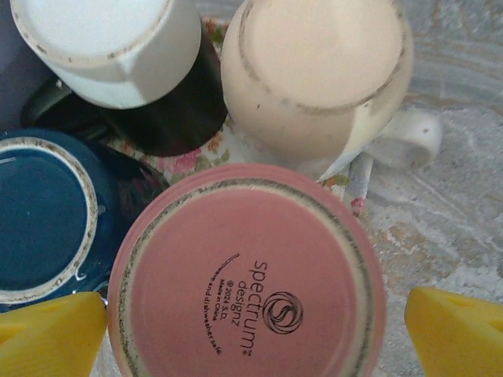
Operator: I need to know whether the upside-down pink ceramic mug seen at [247, 283] is less than 2 cm from the hand's fingertips.
Robot: yes
Operator: up or down in the picture so the gripper points at the inverted cream mug seen at [314, 71]
Robot: up
Operator: whats the distance to the dark blue mug seen at [43, 220] from the gripper fingers
I need it in centimeters.
Robot: 10.0 cm
Operator: Could you estimate how far the floral-patterned tray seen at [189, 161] is from the camera? I need it in centimeters.
Robot: 21.7 cm
Operator: The inverted cream mug seen at [314, 71] - right of the hand or not?
Robot: yes
Operator: lateral offset of the floral-patterned tray from the end effector's fingertips. I need it in centimeters.
Robot: left: 4.5 cm
